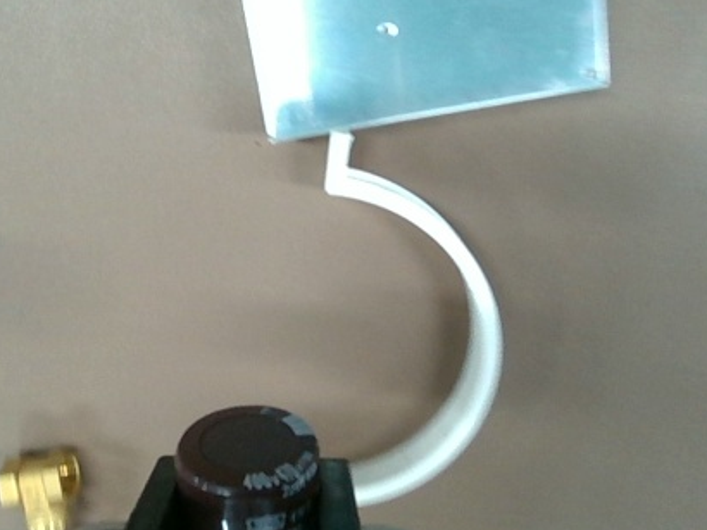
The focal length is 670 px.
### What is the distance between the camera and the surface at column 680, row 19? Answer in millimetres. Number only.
291

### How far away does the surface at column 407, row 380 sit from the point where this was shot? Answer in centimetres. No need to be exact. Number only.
33

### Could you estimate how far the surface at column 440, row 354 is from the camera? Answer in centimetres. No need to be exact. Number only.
33

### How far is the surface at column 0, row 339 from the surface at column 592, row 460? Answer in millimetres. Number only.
306

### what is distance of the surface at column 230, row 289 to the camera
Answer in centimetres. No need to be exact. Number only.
32

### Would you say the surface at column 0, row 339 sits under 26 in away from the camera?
yep

